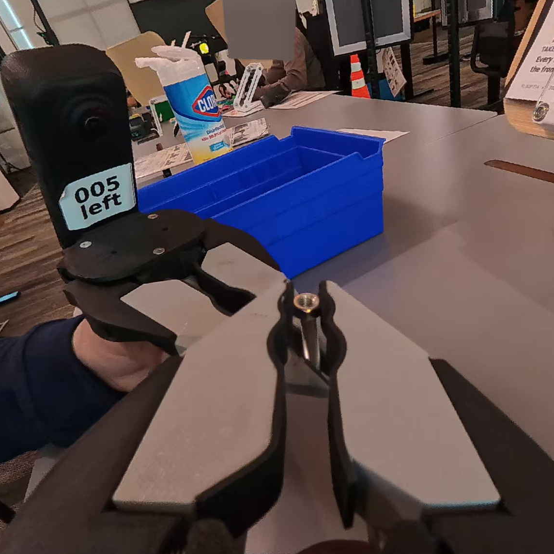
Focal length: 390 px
[request] I'd like the distance from the camera to the spot at (362, 100). Use inches.
[reply] roughly 44.8 inches
[request] I'd like the distance from the camera to the spot at (46, 506). Use inches.
[reply] roughly 2.4 inches
[request] I'd like the distance from the camera to the spot at (203, 467). Use inches.
[reply] roughly 2.6 inches
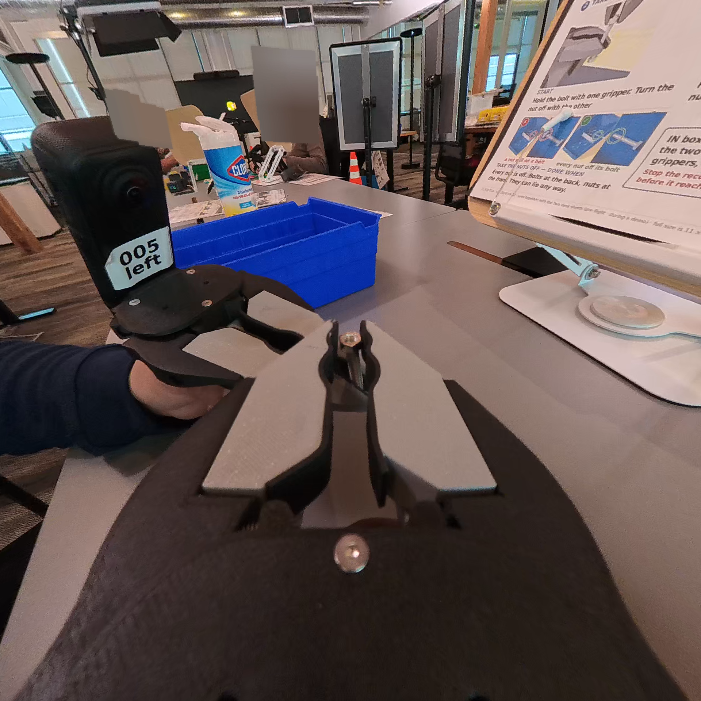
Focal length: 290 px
[request] I'd like the distance from the camera to the spot at (318, 359). Use inches.
[reply] roughly 4.1 inches
[request] I'd like the distance from the camera to the spot at (6, 217). Use inches.
[reply] roughly 140.6 inches
[request] I'd like the distance from the camera to the spot at (581, 380). Use inches.
[reply] roughly 10.5 inches
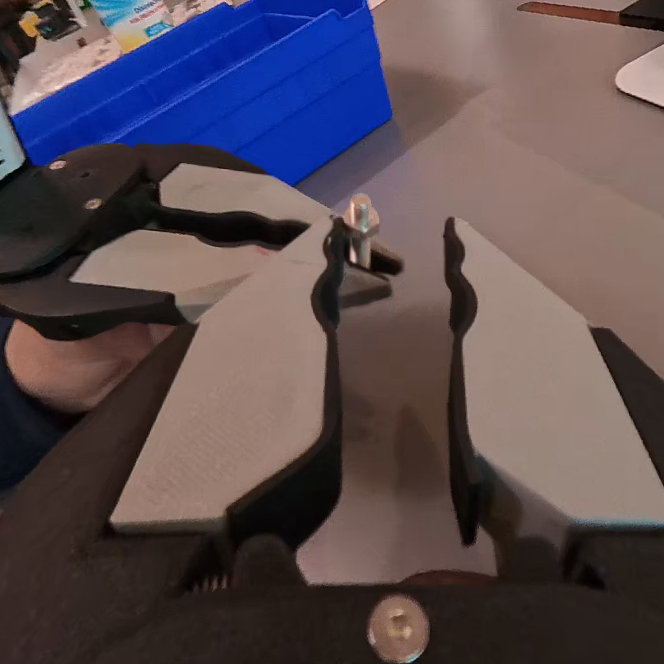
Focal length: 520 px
[request] I'd like the distance from the camera to the spot at (30, 168). Use inches.
[reply] roughly 8.8 inches
[request] I'd like the distance from the camera to the spot at (574, 650). Use inches.
[reply] roughly 2.0 inches
[request] I'd like the distance from the camera to the spot at (584, 64). Use inches.
[reply] roughly 14.2 inches
